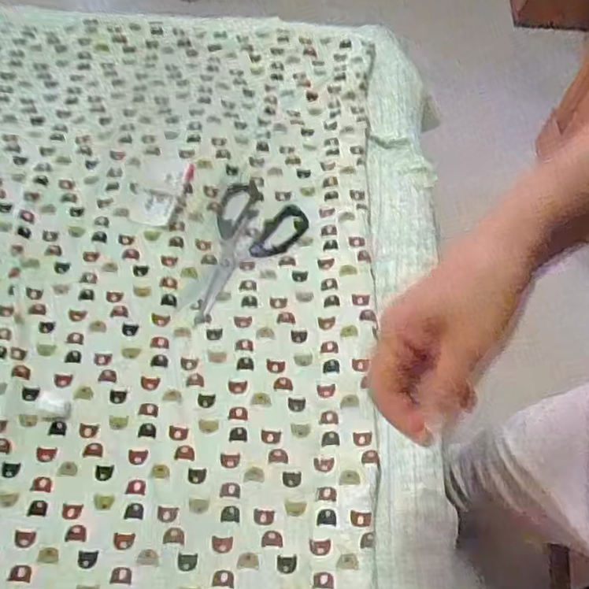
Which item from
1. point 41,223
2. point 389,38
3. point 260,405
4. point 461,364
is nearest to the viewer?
point 461,364

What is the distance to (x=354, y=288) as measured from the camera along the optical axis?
24.64 inches

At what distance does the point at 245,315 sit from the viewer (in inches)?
24.24

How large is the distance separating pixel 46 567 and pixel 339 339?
33.4cm

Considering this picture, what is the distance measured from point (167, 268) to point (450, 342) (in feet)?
1.335

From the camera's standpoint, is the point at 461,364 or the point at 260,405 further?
the point at 260,405

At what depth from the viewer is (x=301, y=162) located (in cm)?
71.3

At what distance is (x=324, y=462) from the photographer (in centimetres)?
54.8

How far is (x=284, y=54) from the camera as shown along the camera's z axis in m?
0.806

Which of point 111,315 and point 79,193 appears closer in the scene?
point 111,315

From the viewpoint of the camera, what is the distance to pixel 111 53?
0.789 metres

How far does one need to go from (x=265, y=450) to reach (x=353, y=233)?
25.8 cm

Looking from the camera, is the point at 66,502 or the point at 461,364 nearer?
the point at 461,364

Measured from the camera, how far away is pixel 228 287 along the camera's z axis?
63.4cm

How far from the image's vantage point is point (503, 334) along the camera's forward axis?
0.962ft

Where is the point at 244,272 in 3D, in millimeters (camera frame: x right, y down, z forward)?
(-55, -25, 644)

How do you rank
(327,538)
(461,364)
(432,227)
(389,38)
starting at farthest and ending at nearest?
(389,38) > (432,227) > (327,538) > (461,364)

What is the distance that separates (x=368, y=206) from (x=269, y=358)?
21.8 cm

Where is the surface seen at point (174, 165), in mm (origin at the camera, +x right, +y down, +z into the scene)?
(-142, -152, 687)

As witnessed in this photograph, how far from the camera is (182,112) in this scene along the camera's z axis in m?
0.736

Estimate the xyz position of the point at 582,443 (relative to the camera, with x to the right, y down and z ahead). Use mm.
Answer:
(251, 130, 509)

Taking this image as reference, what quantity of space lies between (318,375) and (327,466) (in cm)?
9.0

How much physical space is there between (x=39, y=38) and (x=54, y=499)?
61.6 centimetres
